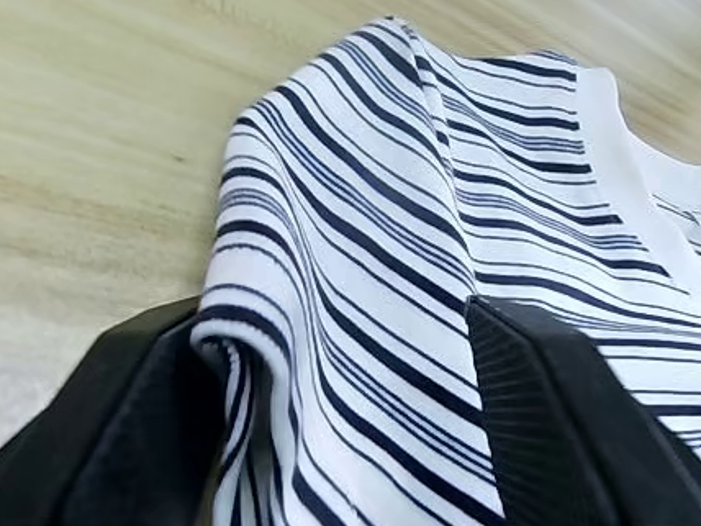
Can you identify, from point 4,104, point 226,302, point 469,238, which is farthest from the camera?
point 469,238

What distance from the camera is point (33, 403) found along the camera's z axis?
0.280ft

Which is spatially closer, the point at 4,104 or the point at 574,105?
the point at 4,104

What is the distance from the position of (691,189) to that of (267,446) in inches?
9.17

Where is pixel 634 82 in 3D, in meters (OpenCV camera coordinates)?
(0.163, -0.103, 0.287)

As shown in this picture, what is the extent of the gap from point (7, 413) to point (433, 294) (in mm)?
88

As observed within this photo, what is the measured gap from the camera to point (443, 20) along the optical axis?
22.3cm

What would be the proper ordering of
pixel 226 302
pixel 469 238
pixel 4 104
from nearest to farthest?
pixel 226 302 < pixel 4 104 < pixel 469 238

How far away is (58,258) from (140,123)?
4.0 cm

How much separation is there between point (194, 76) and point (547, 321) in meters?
0.110

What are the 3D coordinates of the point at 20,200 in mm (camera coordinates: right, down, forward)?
(-64, -12, 99)

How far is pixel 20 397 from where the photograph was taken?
0.279 feet

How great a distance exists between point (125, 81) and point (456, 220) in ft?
0.294

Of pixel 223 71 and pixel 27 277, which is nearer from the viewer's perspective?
pixel 27 277

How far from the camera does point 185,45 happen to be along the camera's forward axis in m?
0.140

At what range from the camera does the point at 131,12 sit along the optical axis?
136mm

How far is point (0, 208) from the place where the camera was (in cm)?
9.7

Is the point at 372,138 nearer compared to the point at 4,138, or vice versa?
the point at 4,138

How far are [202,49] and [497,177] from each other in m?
0.100

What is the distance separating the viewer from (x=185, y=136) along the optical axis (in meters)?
0.125

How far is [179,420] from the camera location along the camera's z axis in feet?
0.230

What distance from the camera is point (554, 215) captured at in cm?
17.3

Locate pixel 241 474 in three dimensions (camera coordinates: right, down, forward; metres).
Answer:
(-0.019, 0.036, 0.083)
